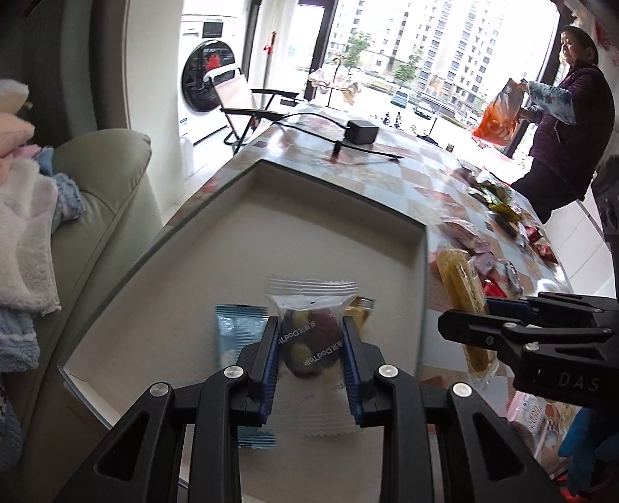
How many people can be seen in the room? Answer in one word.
One
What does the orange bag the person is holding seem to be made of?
It seems to be made of thin plastic.
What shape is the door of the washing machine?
The washing machine's door is round.
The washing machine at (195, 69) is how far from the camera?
roughly 101.8 cm
